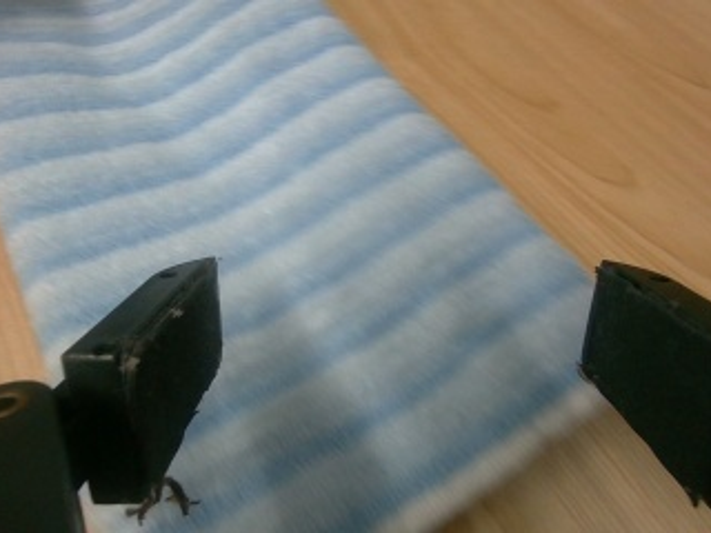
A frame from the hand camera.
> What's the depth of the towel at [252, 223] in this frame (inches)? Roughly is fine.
Along the camera's viewing axis, the towel at [252, 223] is 6 in out.
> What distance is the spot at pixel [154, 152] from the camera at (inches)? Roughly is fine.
The distance from the camera to the spot at pixel [154, 152] is 7 in.
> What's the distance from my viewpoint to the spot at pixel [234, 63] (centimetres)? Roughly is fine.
Seen from the camera, the spot at pixel [234, 63] lies at a depth of 19 cm.
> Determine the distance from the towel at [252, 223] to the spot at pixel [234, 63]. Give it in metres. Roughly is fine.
As the crow flies, the towel at [252, 223] to the spot at pixel [234, 63] is 0.07 m.
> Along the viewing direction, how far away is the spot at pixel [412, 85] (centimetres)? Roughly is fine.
Relative to the camera, the spot at pixel [412, 85] sits at a depth of 19 cm.
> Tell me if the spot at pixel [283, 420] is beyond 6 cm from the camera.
Yep.
